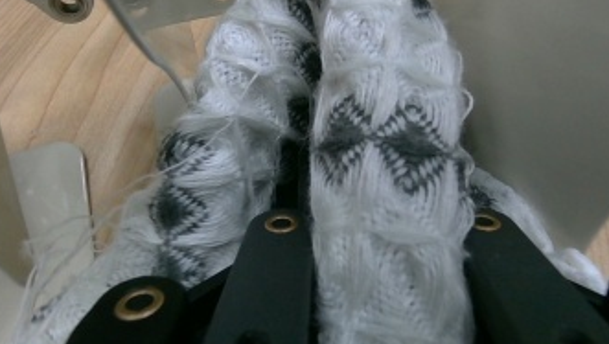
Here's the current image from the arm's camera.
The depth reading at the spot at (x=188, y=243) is 3.4 inches.
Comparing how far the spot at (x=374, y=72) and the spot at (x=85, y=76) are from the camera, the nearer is the spot at (x=374, y=72).
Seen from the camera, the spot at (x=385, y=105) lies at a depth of 2.6 inches.
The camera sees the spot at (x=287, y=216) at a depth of 3.1 inches.
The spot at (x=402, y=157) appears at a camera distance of 2.6 inches.
